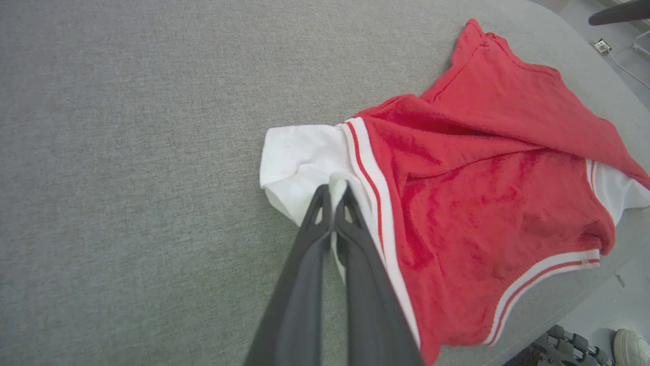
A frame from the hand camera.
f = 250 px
> Which is closest to the camera between the garment near (472, 203) and the spot at pixel (365, 27)? Reply in plain English.
The garment near (472, 203) is nearer the lens.
> Is the spot at pixel (457, 135) nearer to the camera than the spot at pixel (76, 159), or the other way round? Reply in plain English.
The spot at pixel (76, 159) is nearer the lens.
> From where this photo was taken, how far away is the spot at pixel (465, 280)? Reply in plain English.
Roughly 169 millimetres.
> What depth would a depth sensor at the camera report for the spot at pixel (472, 206)? Reply in plain English.
Looks like 191 millimetres.
> What's the depth to the spot at pixel (493, 270)? Reply in plain English.
Approximately 180 millimetres.
> What's the distance from my viewpoint to the spot at pixel (150, 62)? Reply in plain English.
That's 170 millimetres.
